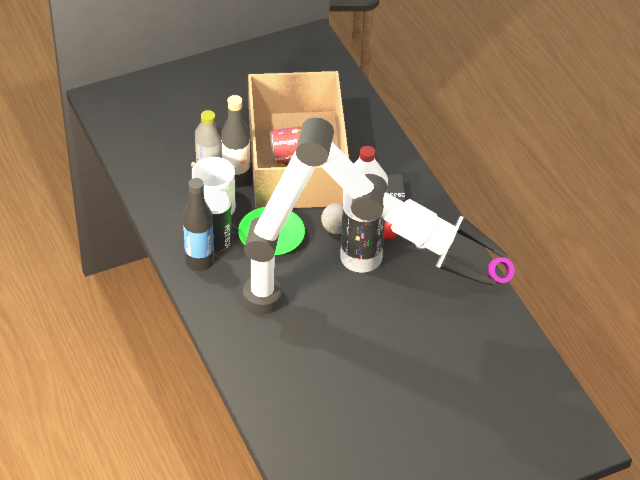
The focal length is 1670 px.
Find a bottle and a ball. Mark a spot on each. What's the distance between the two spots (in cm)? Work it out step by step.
Bottle: at (208, 137), depth ≈ 356.9 cm
Ball: at (333, 218), depth ≈ 351.2 cm
Gap across the image ≈ 31.8 cm
Depth gap = 356.9 - 351.2 = 5.7 cm
Total distance = √(gap across the image² + depth gap²) = √(31.8² + 5.7²) = 32.3 cm
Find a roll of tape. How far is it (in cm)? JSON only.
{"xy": [508, 270], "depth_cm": 325.5}
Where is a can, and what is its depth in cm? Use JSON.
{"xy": [220, 218], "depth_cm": 344.3}
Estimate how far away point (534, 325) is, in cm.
340.1
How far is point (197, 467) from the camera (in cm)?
392.7
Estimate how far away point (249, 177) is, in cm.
365.4
